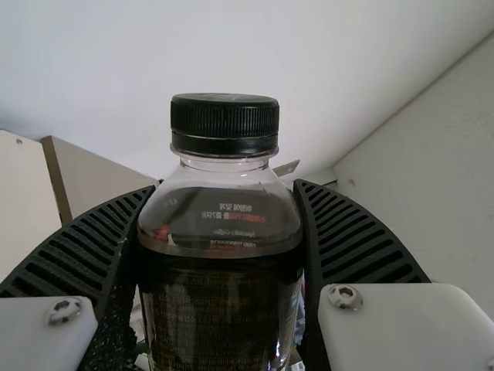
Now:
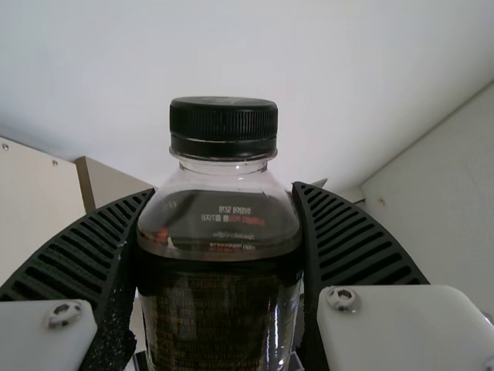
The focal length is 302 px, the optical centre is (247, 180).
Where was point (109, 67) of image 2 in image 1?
[72, 46]
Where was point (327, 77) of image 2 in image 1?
[292, 59]
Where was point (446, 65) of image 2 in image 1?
[406, 49]
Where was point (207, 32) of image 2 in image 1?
[169, 12]
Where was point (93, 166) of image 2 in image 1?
[60, 146]
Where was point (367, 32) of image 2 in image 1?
[327, 15]
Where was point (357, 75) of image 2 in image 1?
[321, 58]
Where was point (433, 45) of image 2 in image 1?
[392, 30]
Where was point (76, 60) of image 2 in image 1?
[35, 38]
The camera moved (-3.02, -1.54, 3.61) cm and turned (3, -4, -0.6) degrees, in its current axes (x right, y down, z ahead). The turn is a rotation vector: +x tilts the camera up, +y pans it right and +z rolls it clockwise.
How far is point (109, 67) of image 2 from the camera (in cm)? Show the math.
Match in image 1: (72, 46)
Lens distortion: small
Corrected for the turn = (72, 46) rotated by (-3, 4, 0.6) degrees = (104, 67)
Shift in x = 104 - 109 = -5 px, too small to triangulate
Estimated depth: about 57.0 cm
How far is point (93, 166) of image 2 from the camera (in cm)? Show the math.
Match in image 1: (60, 146)
Lens distortion: small
Corrected for the turn = (60, 146) rotated by (-3, 4, 0.6) degrees = (89, 161)
Shift in y = 161 - 166 = -5 px, too small to triangulate
Estimated depth: about 85.7 cm
